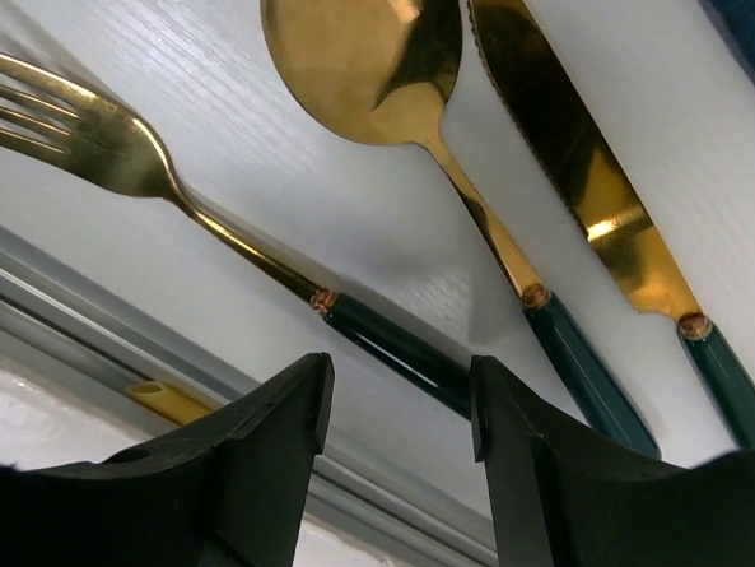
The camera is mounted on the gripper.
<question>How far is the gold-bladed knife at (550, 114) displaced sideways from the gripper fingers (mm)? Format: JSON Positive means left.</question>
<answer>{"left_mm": -36}</answer>
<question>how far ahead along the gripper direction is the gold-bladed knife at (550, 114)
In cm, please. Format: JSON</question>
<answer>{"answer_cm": 2.7}</answer>
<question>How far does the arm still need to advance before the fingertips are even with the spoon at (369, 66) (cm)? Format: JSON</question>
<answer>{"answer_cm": 2.7}</answer>
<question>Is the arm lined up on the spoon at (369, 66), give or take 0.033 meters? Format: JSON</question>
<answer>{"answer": false}</answer>
